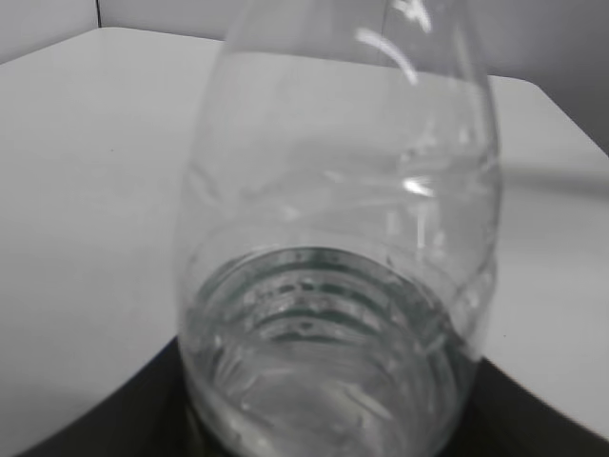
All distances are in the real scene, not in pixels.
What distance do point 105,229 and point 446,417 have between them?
221 millimetres

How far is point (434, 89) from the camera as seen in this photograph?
1.730 ft

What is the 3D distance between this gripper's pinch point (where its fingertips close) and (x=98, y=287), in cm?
14.5

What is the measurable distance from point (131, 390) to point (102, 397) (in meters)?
0.106

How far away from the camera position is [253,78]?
0.477 meters

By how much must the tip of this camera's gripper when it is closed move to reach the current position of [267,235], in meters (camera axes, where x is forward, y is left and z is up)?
(0.158, 0.025, 0.022)

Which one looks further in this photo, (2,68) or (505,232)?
(2,68)

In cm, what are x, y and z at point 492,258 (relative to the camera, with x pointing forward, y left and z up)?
(27.5, -11.0, -2.7)

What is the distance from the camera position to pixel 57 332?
0.647 ft

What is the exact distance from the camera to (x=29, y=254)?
238 mm

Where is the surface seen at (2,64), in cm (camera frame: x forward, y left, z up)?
(48.9, 31.3, 15.4)

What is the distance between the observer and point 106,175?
1.030 feet

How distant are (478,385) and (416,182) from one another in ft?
0.933

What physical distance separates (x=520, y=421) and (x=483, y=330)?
160mm

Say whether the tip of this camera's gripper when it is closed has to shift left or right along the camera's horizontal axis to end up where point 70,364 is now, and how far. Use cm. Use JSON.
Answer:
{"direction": "left", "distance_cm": 9.4}

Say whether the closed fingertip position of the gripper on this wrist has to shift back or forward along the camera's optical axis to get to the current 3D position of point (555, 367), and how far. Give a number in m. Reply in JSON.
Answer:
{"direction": "forward", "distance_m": 0.088}

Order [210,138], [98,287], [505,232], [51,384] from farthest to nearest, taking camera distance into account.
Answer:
1. [210,138]
2. [505,232]
3. [98,287]
4. [51,384]

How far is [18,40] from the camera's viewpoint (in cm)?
50.5

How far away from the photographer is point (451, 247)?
29.0cm

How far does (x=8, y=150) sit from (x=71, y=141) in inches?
1.62

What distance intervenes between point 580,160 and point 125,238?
37.2 cm

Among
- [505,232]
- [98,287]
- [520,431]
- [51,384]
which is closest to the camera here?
[520,431]

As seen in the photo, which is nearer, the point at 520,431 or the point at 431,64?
the point at 520,431

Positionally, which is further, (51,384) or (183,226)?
(183,226)

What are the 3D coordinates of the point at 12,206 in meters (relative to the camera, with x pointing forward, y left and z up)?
(0.272, 0.168, 0.004)

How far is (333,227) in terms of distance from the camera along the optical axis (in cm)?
29.3

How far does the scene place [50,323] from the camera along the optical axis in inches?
7.93
